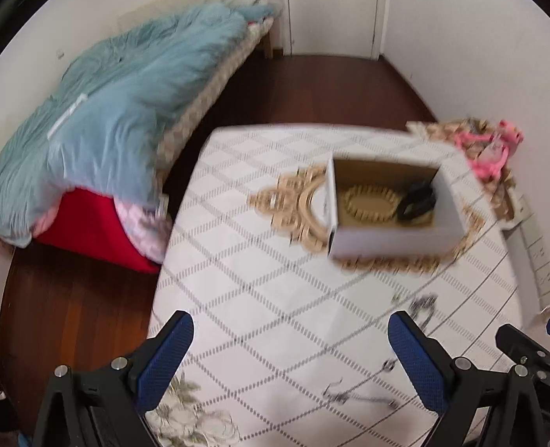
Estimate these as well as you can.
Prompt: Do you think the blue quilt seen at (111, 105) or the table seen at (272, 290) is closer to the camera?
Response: The table.

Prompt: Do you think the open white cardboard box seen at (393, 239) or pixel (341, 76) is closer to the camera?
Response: The open white cardboard box seen at (393, 239).

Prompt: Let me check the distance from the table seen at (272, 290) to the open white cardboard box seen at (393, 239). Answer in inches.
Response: They're about 6.3 inches apart.

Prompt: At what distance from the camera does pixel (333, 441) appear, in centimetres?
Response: 18.1 centimetres.

